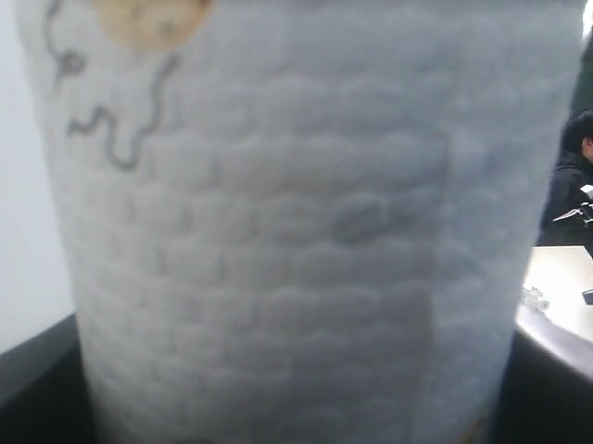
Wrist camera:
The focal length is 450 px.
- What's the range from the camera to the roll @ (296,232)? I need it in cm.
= 5.2
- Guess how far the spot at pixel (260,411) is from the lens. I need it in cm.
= 5.6
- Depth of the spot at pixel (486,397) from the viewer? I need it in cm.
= 6.9
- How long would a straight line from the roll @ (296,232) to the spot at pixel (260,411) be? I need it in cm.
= 2.3
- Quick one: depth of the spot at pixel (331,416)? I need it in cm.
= 6.1
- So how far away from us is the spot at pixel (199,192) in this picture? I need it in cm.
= 5.2
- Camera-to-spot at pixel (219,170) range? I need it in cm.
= 5.0
